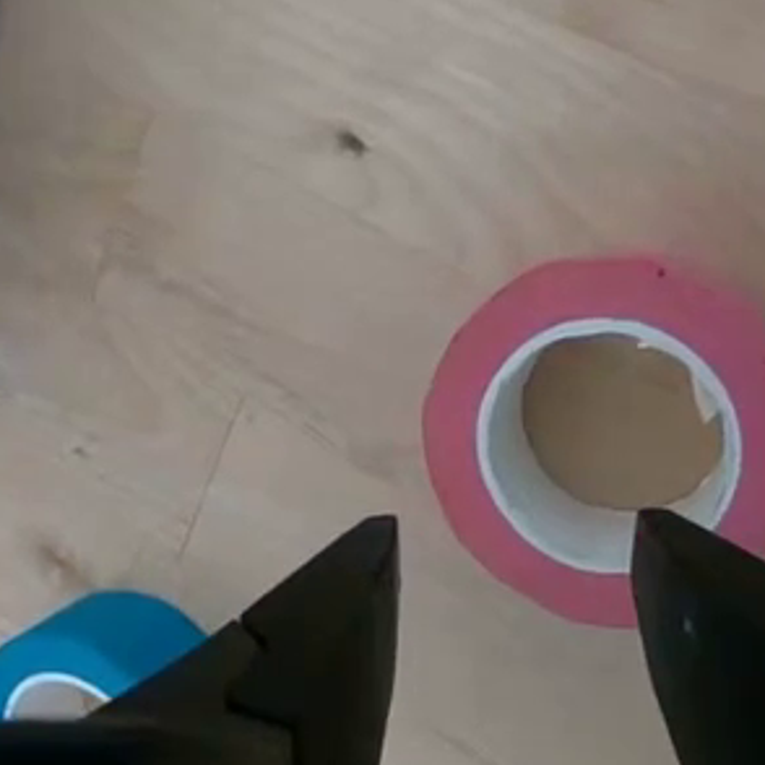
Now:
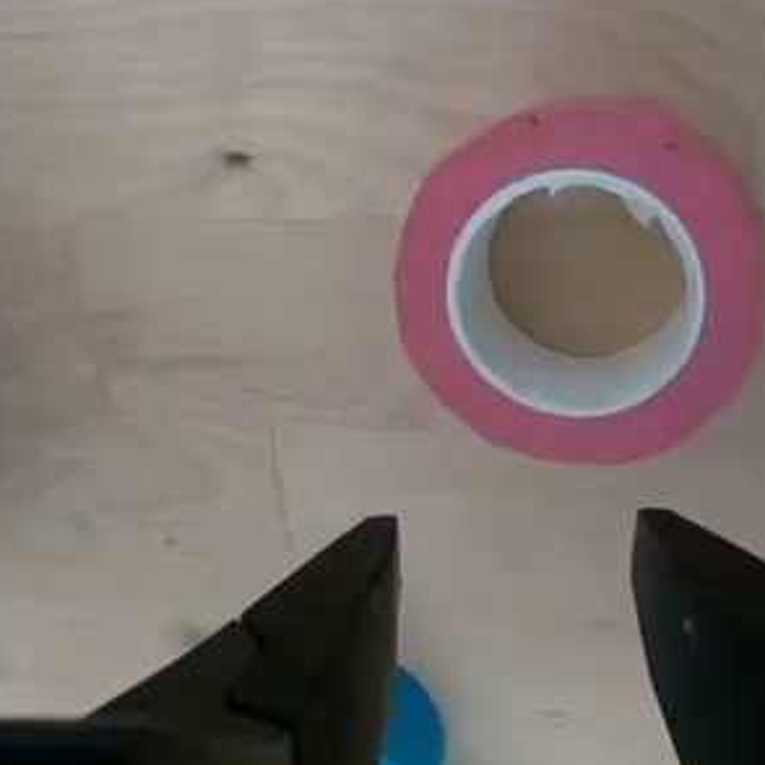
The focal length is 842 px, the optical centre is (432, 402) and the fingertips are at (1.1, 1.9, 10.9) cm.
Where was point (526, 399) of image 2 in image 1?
[511, 514]
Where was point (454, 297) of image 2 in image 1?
[496, 388]
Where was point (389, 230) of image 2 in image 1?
[462, 289]
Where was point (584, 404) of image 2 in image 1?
[560, 547]
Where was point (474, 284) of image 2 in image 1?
[516, 385]
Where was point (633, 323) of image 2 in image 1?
[637, 492]
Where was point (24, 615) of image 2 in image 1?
out of view
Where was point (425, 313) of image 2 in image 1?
[461, 387]
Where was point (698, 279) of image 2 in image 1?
[730, 493]
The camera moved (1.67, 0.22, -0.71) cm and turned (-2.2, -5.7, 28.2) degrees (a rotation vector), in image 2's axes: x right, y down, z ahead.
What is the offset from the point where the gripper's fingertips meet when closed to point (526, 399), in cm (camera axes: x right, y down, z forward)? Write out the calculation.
Match in image 1: (511, 514)
Lens distortion: small
With the camera's turn undone = (511, 514) rotated by (2.2, 5.7, -28.2) degrees = (629, 413)
Shift in x = 629 - 526 = 103 px
Pixels from centre = 629 - 432 = 197 px
Depth = (focal length × move right - pixels from centre × move ahead) / shift = (842 × 1.67 - 197 × (-0.71)) / 103 = (1406.14 - (-139.87)) / 103 = 1546.01 / 103 = 15.0 cm
Right of the camera = (x - centre x) × depth / focal length = (526 - 432) × 15.0 / 842 = 1.7 cm
Down from the camera = (y - centre y) × depth / focal length = (399 - 402) × 15.0 / 842 = -0.1 cm
From the fingertips = (right, down, depth) - fingertips = (1.7, -0.1, 15.0) - (1.1, 1.9, 10.9) = (0.6, -2.0, 4.1) cm
Would closing now pinch that exact spot? no
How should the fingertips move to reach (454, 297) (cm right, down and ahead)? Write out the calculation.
Match in image 1: (496, 388)
Lens distortion: small
With the camera's turn undone = (496, 388) rotated by (2.2, 5.7, -28.2) degrees = (556, 307)
Shift in x = 556 - 454 = 102 px
Pixels from centre = 556 - 432 = 124 px
Depth = (focal length × move right - pixels from centre × move ahead) / shift = (842 × 1.67 - 124 × (-0.71)) / 102 = (1406.14 - (-88.04)) / 102 = 1494.18 / 102 = 14.6 cm
Right of the camera = (x - centre x) × depth / focal length = (454 - 432) × 14.6 / 842 = 0.4 cm
Down from the camera = (y - centre y) × depth / focal length = (297 - 402) × 14.6 / 842 = -1.8 cm
From the fingertips = (right, down, depth) - fingertips = (0.4, -1.8, 14.6) - (1.1, 1.9, 10.9) = (-0.7, -3.7, 3.7) cm
Would closing now pinch that exact spot? no
